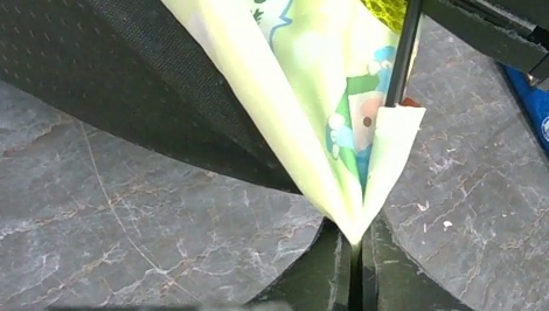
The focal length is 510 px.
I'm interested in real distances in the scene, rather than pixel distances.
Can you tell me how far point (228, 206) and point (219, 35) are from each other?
0.804 feet

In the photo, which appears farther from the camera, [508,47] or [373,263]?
[508,47]

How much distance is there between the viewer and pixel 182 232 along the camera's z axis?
1.089ft

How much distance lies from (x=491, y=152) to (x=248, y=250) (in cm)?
25.7

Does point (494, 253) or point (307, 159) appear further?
point (494, 253)

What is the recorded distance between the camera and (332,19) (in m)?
0.13

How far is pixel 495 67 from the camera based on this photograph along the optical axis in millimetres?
521

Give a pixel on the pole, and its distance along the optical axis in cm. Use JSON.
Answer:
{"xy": [407, 35], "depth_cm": 12.4}

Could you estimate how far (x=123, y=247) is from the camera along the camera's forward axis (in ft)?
1.04

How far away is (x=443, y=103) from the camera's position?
46.6cm

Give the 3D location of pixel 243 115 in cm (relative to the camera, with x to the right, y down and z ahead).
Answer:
(-0.7, -1.0, 12.5)

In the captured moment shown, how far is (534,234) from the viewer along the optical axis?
0.41 metres

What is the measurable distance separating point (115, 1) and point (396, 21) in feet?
0.23

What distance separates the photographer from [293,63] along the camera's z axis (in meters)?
0.12

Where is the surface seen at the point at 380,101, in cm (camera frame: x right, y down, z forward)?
(2.6, -1.3, 12.1)

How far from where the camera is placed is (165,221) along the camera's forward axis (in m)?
0.33

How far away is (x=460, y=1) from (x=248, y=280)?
244mm

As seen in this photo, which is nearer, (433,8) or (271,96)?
(271,96)
